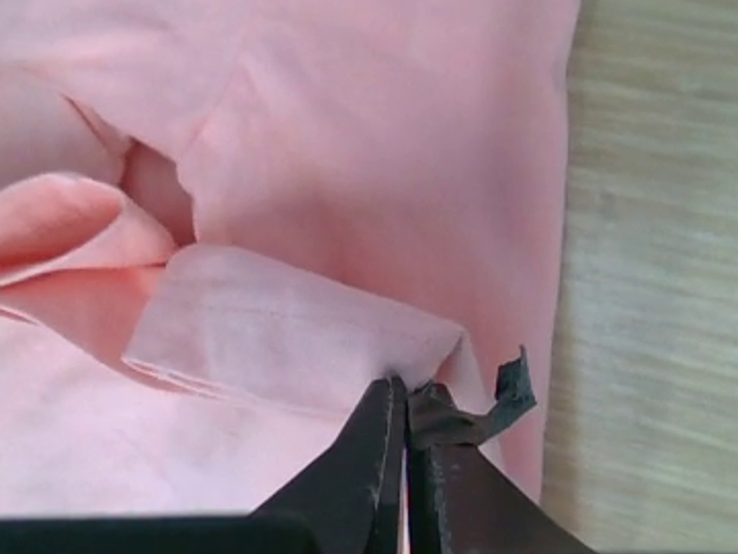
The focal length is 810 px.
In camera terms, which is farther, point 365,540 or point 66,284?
point 66,284

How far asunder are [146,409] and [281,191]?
0.092m

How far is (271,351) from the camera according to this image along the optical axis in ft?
0.584

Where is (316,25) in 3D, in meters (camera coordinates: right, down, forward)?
(-0.014, -0.067, 0.216)

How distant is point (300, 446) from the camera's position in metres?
0.250

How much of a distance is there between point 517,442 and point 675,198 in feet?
0.287

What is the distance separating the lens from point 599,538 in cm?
25.5

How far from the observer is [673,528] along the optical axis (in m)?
0.244

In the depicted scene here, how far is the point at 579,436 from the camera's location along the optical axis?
24.4 centimetres

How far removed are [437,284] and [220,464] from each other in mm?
100

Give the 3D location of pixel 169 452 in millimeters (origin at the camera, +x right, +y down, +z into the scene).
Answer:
(-68, 60, 277)

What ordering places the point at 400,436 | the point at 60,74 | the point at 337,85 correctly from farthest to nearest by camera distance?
the point at 60,74, the point at 337,85, the point at 400,436

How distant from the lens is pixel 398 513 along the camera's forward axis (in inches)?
3.25

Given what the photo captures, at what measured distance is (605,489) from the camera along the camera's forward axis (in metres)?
0.248

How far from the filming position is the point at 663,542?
0.247 m

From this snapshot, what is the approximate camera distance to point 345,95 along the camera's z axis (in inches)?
8.64

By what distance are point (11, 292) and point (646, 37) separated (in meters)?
0.187

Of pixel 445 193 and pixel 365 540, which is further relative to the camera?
pixel 445 193

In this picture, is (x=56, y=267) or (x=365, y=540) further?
(x=56, y=267)

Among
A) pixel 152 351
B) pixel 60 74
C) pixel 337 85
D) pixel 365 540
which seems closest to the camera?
pixel 365 540

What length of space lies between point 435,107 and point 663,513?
5.66 inches

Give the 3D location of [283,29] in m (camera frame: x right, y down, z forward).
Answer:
(-0.023, -0.066, 0.219)

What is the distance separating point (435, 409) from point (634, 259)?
0.118 metres
